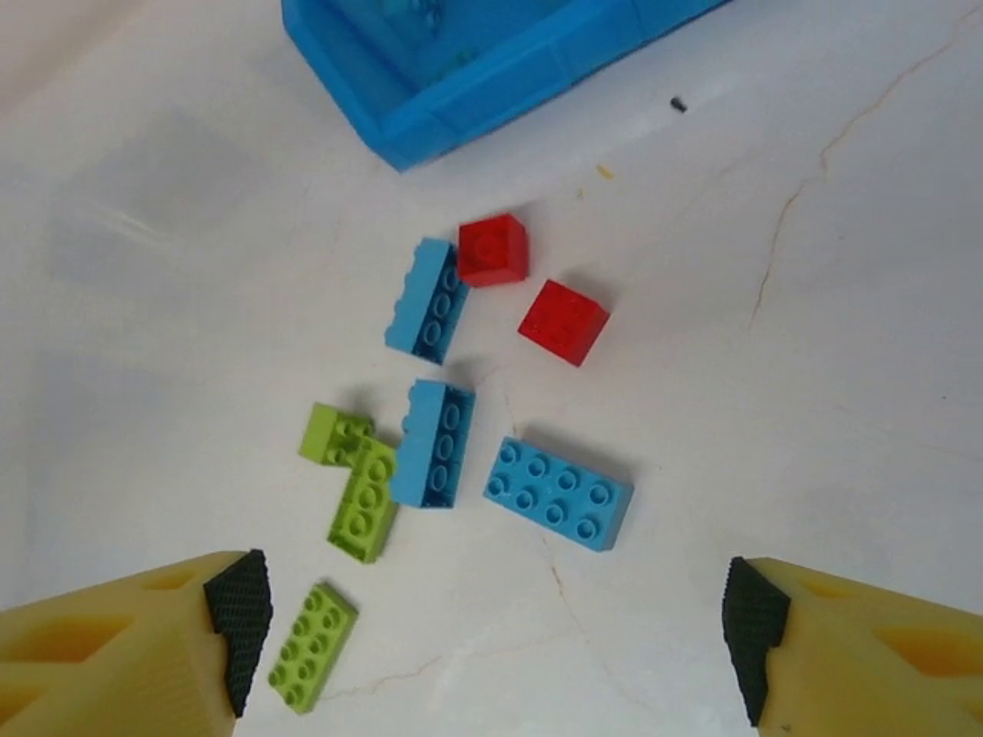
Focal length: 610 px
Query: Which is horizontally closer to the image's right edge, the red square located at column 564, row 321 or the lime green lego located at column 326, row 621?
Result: the red square
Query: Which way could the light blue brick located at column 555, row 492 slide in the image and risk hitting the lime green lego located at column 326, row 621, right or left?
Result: left
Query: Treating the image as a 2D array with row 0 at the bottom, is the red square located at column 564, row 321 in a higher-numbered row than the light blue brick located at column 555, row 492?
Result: yes
